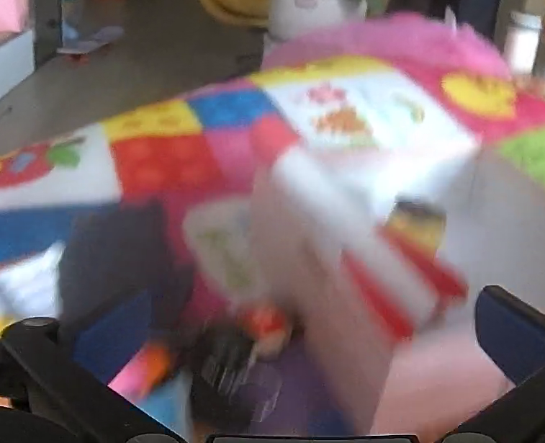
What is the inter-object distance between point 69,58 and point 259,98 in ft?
6.95

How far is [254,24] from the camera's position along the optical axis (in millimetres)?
1828

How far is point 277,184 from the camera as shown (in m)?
0.33

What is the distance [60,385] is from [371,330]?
0.553ft

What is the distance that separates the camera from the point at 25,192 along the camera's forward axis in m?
0.40

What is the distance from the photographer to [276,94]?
61.1 cm

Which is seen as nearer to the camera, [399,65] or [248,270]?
[248,270]

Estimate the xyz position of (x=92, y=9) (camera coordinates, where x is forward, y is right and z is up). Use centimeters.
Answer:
(331.7, -124.6, 140.1)

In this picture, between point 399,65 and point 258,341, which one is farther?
point 399,65

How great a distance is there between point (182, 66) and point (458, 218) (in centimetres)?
216.6

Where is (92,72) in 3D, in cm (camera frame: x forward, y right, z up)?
(224.0, -80.9, 64.3)

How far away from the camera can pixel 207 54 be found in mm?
2563

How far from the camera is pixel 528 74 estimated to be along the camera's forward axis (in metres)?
0.89

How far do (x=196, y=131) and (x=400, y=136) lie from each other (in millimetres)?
219

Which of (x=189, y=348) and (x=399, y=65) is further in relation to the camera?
(x=399, y=65)

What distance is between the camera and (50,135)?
5.514 ft

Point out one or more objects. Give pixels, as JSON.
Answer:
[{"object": "box", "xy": [367, 199]}]

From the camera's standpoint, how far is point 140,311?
132mm
